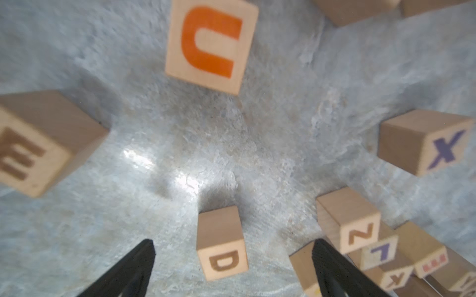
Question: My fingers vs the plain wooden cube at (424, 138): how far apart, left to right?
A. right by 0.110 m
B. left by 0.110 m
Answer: A

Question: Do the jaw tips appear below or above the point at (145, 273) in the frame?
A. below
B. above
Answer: B

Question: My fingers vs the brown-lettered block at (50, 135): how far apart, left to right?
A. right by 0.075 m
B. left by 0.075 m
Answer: B

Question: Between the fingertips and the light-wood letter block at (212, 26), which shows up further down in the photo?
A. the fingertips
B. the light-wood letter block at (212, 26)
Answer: A

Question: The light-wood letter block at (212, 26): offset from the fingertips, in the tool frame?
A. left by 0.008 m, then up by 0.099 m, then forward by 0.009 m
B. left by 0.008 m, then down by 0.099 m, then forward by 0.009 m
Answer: A

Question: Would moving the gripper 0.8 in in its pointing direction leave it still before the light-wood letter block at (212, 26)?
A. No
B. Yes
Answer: A

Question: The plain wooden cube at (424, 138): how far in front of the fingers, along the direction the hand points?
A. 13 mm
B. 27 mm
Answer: B

